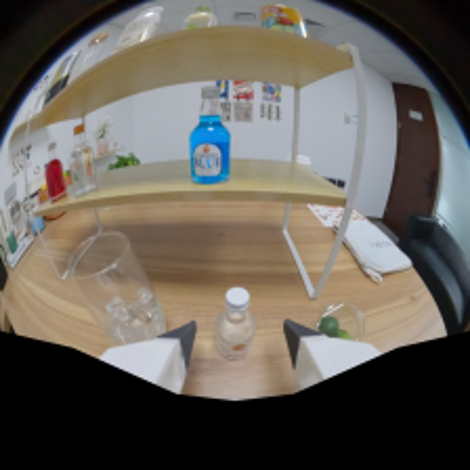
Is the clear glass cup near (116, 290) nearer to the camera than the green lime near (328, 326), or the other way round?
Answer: clear glass cup
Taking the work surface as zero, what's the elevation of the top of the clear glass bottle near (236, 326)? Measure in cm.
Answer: 10.0
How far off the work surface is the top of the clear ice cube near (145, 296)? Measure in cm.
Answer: 10.0
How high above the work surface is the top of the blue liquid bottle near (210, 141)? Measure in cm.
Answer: 25.2
